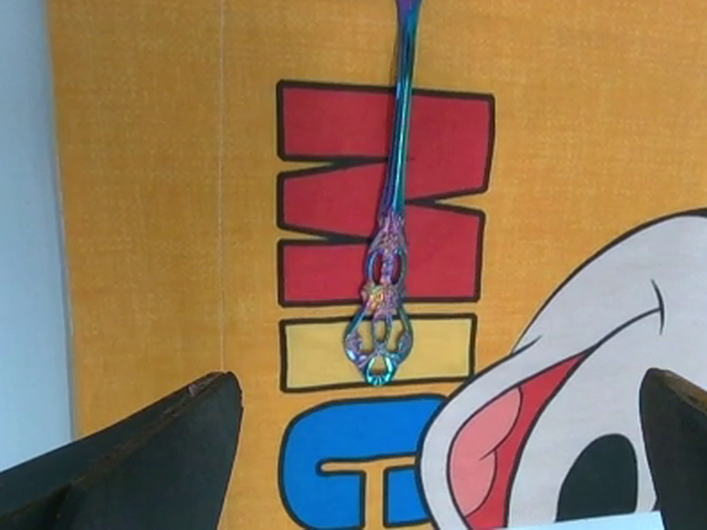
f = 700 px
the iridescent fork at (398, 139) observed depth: 9.2 in
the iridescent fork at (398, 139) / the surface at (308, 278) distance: 2.2 in
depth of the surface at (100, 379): 9.4 in
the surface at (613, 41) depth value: 9.5 in
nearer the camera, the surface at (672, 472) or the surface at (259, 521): the surface at (672, 472)
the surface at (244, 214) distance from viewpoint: 9.2 in
